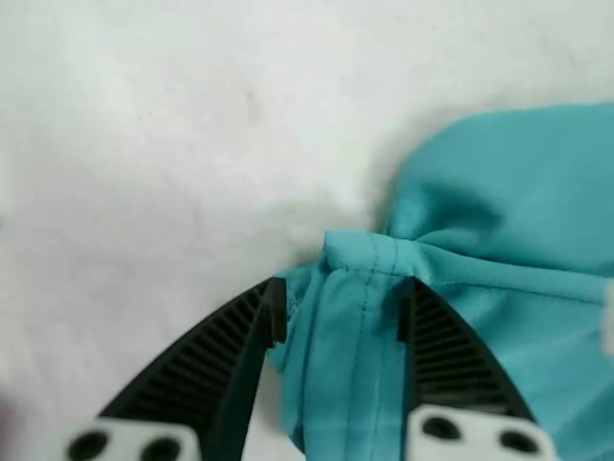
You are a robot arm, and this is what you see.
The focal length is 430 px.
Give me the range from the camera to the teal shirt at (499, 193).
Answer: It's 129 millimeters away.
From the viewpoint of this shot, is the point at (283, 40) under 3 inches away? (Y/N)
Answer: N
